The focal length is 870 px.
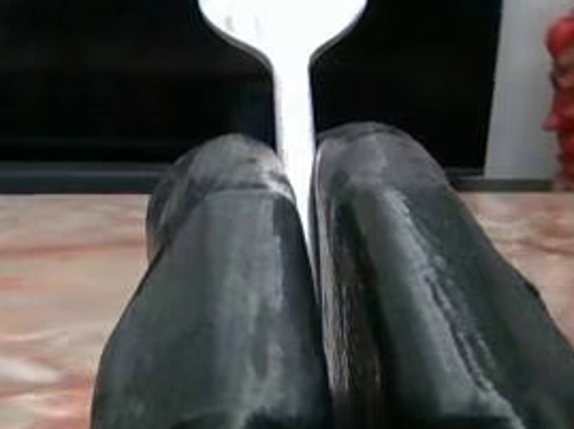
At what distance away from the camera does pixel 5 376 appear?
0.497 metres

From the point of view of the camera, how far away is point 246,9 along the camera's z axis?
0.112 m

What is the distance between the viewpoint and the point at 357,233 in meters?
0.077

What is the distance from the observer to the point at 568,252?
30.57 inches

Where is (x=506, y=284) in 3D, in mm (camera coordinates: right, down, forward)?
(18, 6, 74)

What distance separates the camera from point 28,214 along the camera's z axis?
812mm

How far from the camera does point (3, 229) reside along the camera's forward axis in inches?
30.27

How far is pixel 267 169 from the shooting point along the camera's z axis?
87mm

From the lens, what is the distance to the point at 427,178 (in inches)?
3.37

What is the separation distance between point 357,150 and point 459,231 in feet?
0.064

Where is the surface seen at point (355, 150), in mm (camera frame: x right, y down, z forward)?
(7, -7, 93)

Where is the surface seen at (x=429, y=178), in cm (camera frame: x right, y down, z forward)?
(1.4, -0.4, 8.6)

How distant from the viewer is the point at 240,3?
0.112 m
